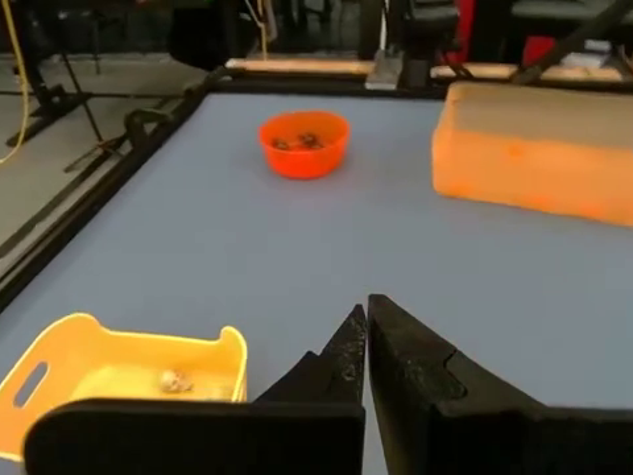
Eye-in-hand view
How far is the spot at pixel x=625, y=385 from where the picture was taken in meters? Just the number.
0.313
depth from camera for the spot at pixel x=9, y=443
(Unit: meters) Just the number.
0.265
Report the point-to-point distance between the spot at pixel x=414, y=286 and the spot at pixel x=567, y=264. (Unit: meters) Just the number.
0.151
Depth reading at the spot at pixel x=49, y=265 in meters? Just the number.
0.448
